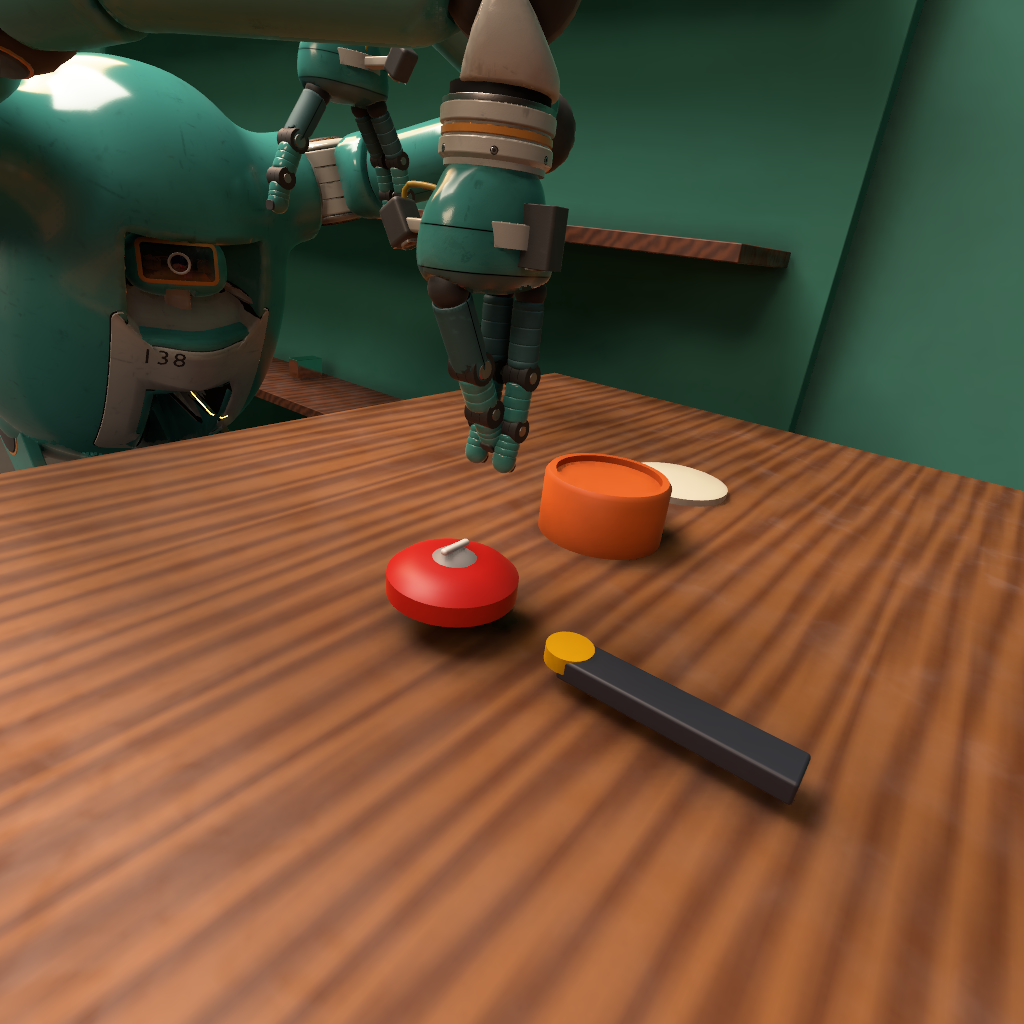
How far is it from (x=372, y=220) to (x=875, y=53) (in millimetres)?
1081

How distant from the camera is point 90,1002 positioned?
19.8 cm

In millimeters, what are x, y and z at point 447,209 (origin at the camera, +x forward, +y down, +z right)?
(306, -148, -32)

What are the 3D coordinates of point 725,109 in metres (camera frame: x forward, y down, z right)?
(1.020, -0.655, 0.348)

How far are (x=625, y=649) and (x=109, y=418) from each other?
72.7cm

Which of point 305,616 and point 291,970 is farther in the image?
point 305,616

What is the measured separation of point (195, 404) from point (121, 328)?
23.1cm

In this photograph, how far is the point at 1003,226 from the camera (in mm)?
905

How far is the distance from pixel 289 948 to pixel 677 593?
1.115ft

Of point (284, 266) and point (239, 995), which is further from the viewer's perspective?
point (284, 266)

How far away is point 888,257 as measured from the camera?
39.21 inches

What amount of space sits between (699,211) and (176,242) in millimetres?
828

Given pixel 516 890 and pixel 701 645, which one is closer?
pixel 516 890

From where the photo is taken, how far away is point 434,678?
356 millimetres

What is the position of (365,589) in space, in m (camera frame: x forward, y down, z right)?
(0.433, 0.054, -0.101)

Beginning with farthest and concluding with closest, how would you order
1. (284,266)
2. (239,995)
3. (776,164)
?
(776,164)
(284,266)
(239,995)

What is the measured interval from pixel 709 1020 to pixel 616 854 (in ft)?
0.21

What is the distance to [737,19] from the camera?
0.98m

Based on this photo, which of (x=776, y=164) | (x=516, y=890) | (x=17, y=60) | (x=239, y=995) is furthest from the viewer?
(x=776, y=164)

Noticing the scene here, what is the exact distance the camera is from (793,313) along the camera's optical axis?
104.0 cm

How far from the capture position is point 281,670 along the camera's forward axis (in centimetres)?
34.9

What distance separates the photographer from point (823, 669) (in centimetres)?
40.6

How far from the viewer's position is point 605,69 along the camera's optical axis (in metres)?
1.11
